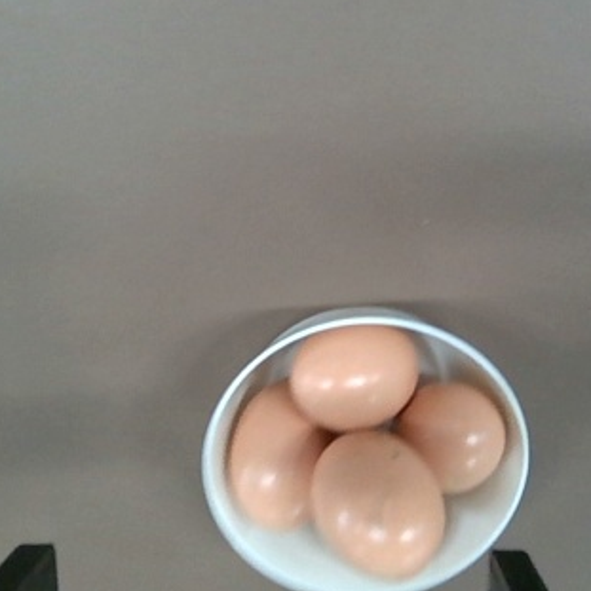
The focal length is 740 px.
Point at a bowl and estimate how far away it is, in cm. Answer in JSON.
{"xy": [295, 559], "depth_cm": 28.8}
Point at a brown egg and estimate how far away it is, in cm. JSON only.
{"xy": [375, 495], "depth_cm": 24.3}
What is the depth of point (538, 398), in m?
0.314
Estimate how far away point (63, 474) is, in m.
0.321
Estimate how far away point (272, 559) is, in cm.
28.5
